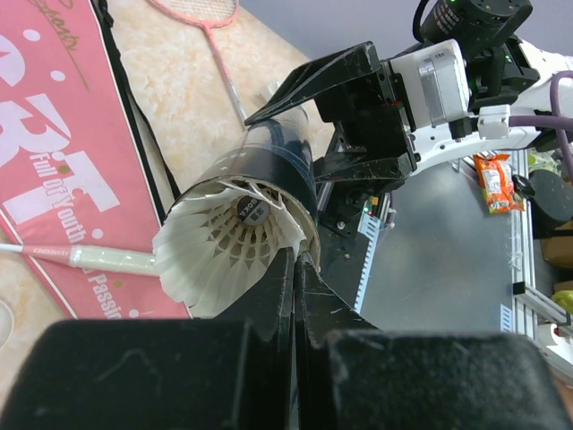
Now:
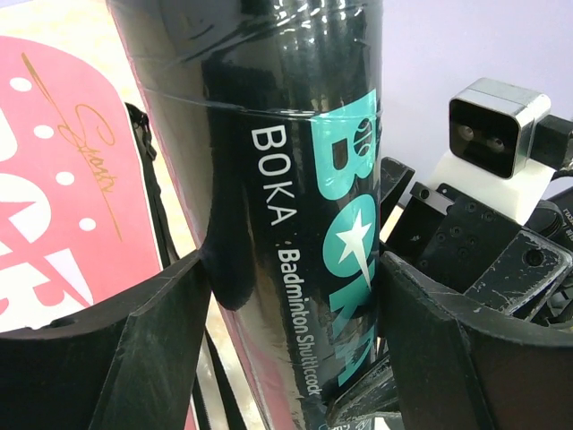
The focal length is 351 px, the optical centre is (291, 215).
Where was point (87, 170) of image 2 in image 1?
[50, 29]
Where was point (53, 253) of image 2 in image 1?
[32, 96]
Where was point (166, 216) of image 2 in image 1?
[126, 76]
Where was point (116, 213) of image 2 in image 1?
[82, 68]
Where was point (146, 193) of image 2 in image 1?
[106, 53]
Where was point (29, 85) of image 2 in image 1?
out of view
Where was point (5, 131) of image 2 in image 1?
out of view
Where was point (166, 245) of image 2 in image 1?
[129, 99]
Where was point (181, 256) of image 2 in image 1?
[142, 109]
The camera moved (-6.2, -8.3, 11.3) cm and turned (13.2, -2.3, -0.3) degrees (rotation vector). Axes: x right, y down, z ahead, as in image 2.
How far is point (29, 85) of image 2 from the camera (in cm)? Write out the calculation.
Match in image 1: out of view, so can't triangulate
Depth by eye ≈ 41.9 cm
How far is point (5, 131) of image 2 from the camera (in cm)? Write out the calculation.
Match in image 1: out of view, so can't triangulate
Depth by eye ≈ 37.9 cm
